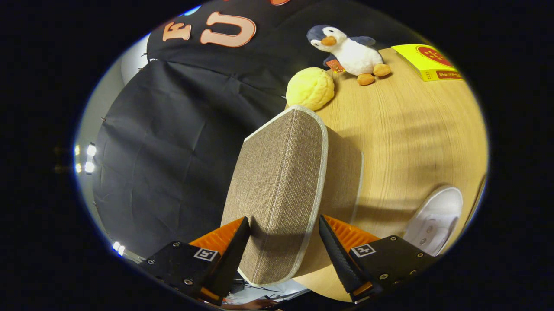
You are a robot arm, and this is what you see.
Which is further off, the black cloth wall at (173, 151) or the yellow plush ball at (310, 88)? the black cloth wall
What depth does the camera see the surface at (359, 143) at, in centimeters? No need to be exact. 26 centimeters
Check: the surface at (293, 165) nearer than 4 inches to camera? nope
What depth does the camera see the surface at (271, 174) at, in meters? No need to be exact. 0.15 meters
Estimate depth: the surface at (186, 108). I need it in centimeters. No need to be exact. 70 centimeters
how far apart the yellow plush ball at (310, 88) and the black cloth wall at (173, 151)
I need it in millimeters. 812 millimeters
